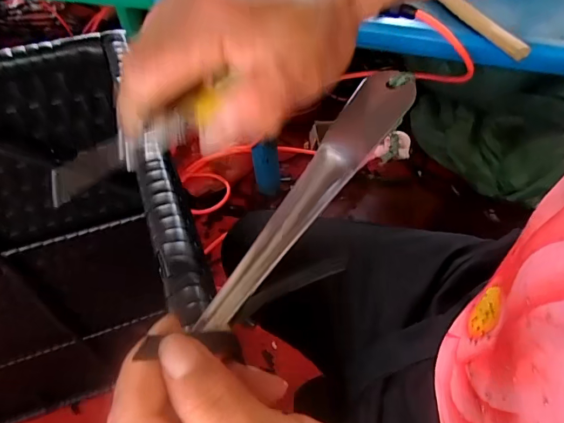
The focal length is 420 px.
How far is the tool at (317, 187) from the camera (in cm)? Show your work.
Edges: (402, 74), (213, 332)
Actual size across the view ≈ 15.1 cm
Size in pixels = √((402 - 213)² + (332 - 74)²) = 320 px
Distance = focal length · actual size / size in pixels = 420 · 15.1 / 320 = 19.8 cm
